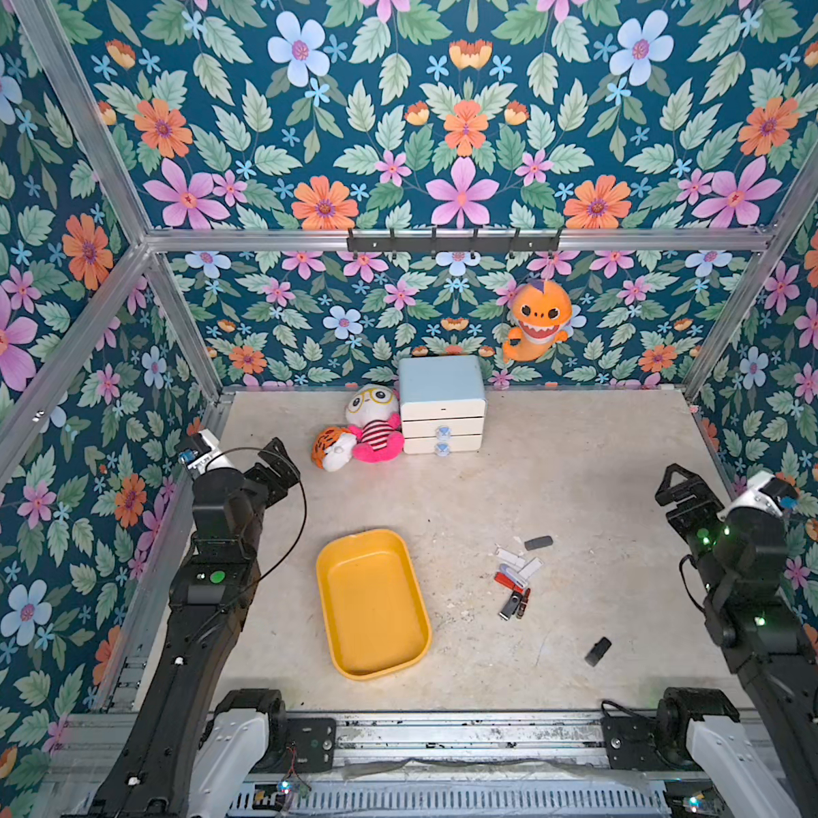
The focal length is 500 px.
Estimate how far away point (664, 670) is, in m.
0.837
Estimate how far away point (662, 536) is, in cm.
98.2
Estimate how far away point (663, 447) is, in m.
1.122
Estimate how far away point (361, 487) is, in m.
1.062
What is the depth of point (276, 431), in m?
1.151
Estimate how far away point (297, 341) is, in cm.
116.4
